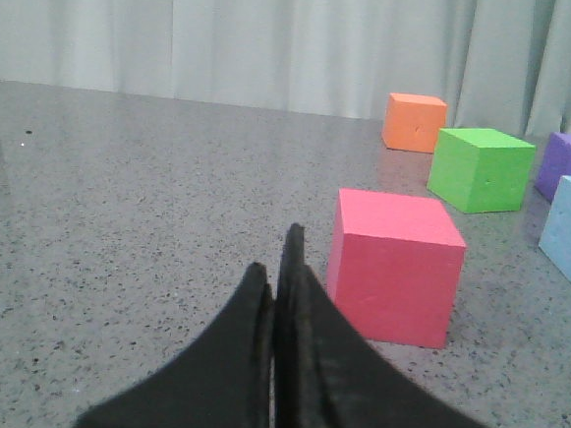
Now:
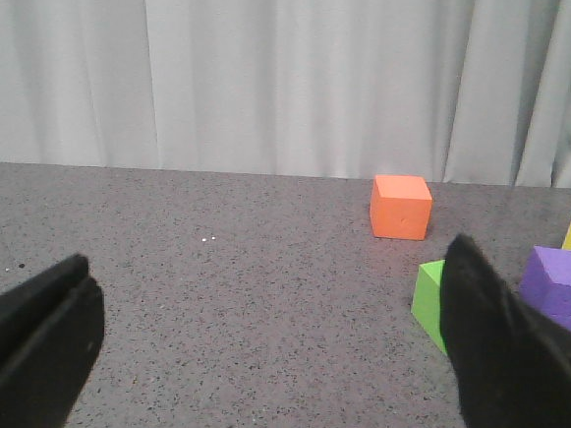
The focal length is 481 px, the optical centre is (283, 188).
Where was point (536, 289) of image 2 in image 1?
[556, 167]
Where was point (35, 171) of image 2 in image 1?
[47, 90]
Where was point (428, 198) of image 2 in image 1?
[444, 105]
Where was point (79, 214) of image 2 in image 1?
[89, 113]
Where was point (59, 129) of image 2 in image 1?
[76, 50]
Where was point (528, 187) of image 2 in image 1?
[537, 138]
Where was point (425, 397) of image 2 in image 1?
hidden
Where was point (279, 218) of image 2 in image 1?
[291, 132]
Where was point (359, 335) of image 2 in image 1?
hidden
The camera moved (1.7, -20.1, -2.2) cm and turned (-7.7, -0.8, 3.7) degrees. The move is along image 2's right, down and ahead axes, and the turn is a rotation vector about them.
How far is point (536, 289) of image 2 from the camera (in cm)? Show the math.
Same point in image 1: (556, 167)
Lens distortion: small
With the camera's turn undone = (556, 167) rotated by (7.7, 0.8, -3.7) degrees = (566, 83)
Shift in y = 83 − 289 = -206 px
Pixels from centre = 83 − 188 = -105 px
Depth = (focal length × move down − pixels from centre × move ahead) ÷ shift = (481 × (-20.1) − (-105) × (-2.2)) ÷ (-206) = (-9668.1 − 231) ÷ (-206) = -9899.1 ÷ (-206) = 48.1 cm
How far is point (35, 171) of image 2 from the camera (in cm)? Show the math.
Same point in image 1: (47, 90)
Lens distortion: small
With the camera's turn undone = (47, 90) rotated by (7.7, 0.8, -3.7) degrees = (39, 37)
Shift in y = 37 − 171 = -134 px
Pixels from centre = 37 − 188 = -151 px
Depth = (focal length × move down − pixels from centre × move ahead) ÷ shift = (481 × (-20.1) − (-151) × (-2.2)) ÷ (-134) = (-9668.1 − 332.2) ÷ (-134) = -10000.3 ÷ (-134) = 74.6 cm
